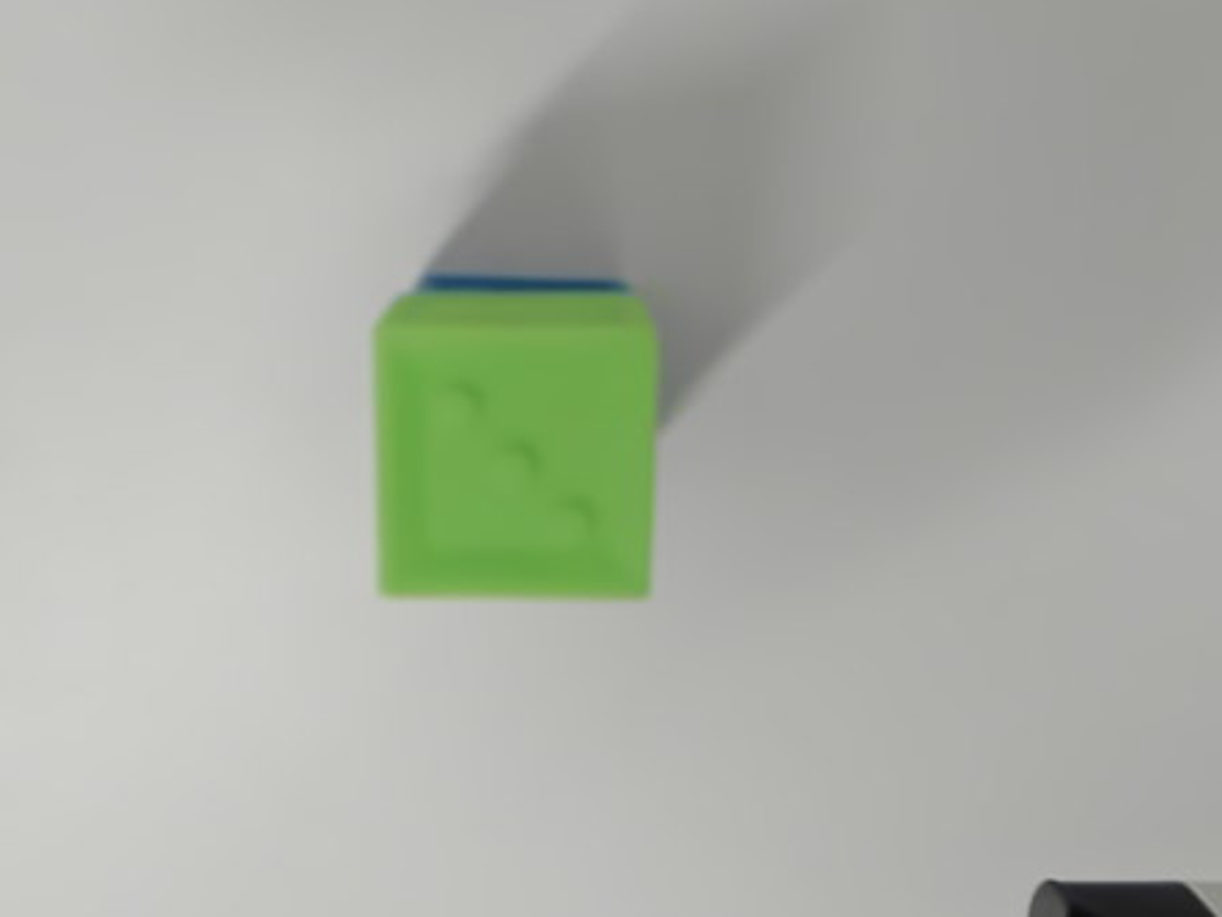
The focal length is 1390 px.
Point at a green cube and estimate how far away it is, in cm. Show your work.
Position in the image: (514, 393)
Edge pixels: (380, 443), (652, 443)
Size in the image = 652 - 380 = 272 px
Real size ≈ 5.2 cm
Depth = focal length × real size / size in the image = 1390 × 5.2 / 272 = 26.6 cm
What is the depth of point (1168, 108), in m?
0.346
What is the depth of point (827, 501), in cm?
37.6
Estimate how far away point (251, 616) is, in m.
0.388
